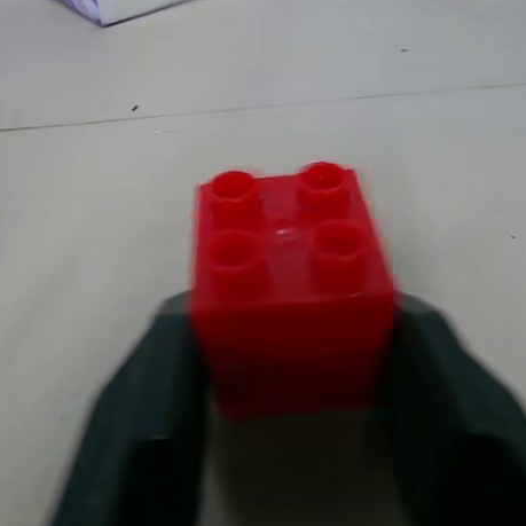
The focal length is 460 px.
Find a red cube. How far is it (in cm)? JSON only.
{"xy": [293, 295], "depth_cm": 6.8}
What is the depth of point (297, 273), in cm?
7.2
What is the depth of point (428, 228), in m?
0.12
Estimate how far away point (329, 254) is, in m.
0.07
